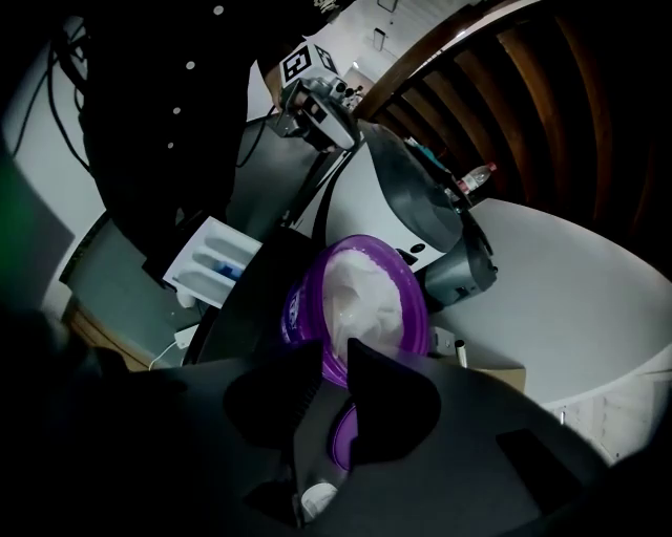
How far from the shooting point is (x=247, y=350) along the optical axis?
0.198 m

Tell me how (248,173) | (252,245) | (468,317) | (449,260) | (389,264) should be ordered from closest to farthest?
(389,264) → (252,245) → (449,260) → (468,317) → (248,173)

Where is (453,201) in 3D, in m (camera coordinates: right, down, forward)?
(0.358, -0.190, 0.409)

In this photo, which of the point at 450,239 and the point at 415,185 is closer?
the point at 415,185

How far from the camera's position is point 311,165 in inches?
74.33

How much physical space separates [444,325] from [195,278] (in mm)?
1580

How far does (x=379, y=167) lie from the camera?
1.284 feet

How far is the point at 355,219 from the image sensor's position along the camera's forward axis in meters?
0.479

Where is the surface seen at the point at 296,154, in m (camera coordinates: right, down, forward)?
(-0.533, -1.451, 1.851)

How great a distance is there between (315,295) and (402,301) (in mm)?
153

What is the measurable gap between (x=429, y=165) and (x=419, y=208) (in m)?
0.207

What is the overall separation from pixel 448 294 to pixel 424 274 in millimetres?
219

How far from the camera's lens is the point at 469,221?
0.739 metres

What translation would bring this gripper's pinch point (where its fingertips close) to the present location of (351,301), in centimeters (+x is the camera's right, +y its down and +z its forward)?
(2.3, -1.0, 6.8)

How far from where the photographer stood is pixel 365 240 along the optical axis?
190mm

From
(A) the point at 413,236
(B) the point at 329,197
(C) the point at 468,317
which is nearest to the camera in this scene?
(A) the point at 413,236

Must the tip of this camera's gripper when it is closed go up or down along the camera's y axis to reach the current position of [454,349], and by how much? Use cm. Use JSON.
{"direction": "down", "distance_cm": 53.6}

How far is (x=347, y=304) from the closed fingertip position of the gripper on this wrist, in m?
0.066

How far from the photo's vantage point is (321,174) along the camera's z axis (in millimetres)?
687

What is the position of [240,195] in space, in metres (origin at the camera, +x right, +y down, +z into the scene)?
(-0.864, -0.614, 1.251)

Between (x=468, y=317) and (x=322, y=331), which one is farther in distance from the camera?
(x=468, y=317)

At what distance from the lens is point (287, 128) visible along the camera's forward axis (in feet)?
0.720

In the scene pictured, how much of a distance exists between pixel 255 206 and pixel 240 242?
3.991 ft

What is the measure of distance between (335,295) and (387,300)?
3.66 inches

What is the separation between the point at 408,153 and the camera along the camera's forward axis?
1.372 feet

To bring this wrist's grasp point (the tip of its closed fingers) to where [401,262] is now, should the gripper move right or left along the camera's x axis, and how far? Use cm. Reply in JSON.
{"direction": "right", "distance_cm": 9.7}

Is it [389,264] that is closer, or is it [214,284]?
[389,264]
